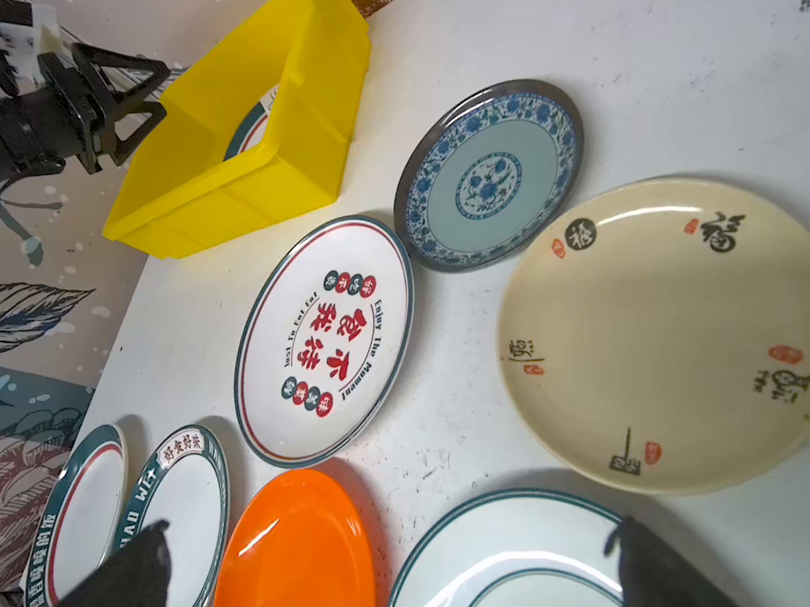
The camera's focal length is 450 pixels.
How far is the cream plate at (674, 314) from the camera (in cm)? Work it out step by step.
Actual size ≈ 14.7 cm
Edges: (666, 492), (683, 179)
Size in pixels = √((683 - 666)² + (492 - 179)²) = 313 px
Depth = focal length × actual size / size in pixels = 450 × 14.7 / 313 = 21.1 cm
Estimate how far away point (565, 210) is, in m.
0.29
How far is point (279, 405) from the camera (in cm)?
39.1
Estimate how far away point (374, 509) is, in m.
0.30
